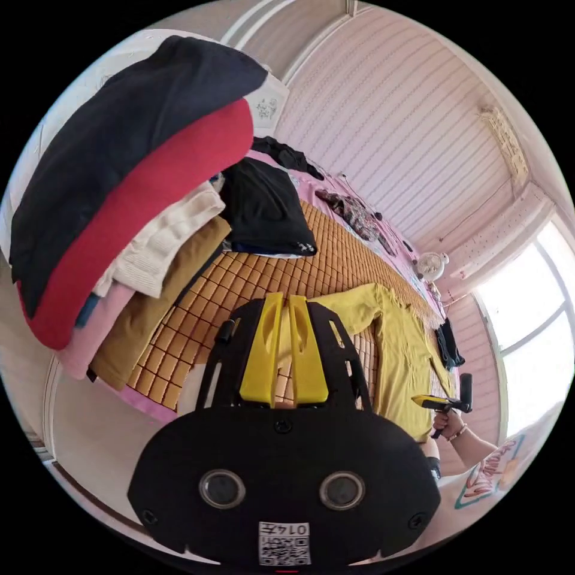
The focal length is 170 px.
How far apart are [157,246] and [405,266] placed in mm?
1186

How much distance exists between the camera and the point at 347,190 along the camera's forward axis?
3.742ft

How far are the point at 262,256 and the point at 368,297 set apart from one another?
13.92 inches

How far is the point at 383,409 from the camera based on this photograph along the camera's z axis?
0.997ft

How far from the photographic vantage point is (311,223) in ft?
1.820

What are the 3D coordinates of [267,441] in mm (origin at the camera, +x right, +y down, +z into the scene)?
(-7, 46, 40)

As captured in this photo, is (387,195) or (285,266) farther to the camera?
(387,195)

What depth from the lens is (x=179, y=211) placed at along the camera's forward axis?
13.6cm

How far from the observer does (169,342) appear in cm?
20.0

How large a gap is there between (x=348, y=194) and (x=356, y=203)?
0.218m

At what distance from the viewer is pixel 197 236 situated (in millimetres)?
216

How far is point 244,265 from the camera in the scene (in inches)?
12.98

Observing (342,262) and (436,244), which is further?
(436,244)

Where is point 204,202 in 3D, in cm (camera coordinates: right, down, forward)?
(-8.8, -9.3, 14.4)

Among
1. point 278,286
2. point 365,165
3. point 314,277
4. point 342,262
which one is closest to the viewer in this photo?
point 278,286

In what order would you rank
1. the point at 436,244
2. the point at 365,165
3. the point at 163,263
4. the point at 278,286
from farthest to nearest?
the point at 436,244, the point at 365,165, the point at 278,286, the point at 163,263

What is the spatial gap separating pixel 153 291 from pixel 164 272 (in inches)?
1.01

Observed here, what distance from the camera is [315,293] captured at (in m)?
0.391

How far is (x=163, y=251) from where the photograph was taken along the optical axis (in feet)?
0.484

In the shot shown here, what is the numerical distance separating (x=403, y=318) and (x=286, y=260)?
0.510 meters

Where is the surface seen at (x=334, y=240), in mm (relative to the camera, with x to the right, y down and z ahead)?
(157, -188, 571)

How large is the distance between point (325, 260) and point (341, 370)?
436mm

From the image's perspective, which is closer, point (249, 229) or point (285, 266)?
point (249, 229)
